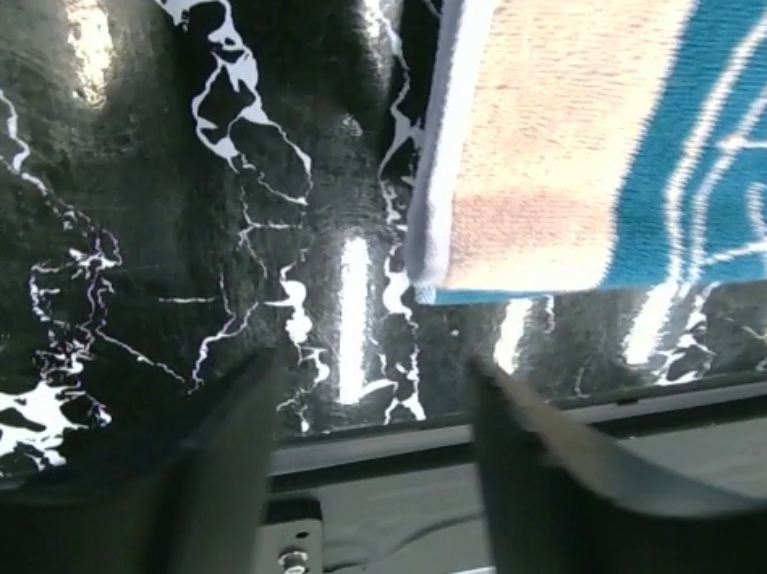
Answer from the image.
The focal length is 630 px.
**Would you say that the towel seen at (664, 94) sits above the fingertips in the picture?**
Yes.

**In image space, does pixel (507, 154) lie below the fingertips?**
No.

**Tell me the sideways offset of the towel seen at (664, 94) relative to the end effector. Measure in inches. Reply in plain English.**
For the fingers to line up with the towel seen at (664, 94), the hand should shift 2.7 in to the right.

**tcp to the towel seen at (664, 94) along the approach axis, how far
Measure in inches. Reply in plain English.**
Depth-wise, along the approach, the towel seen at (664, 94) lies in front of the fingers by 1.9 in.

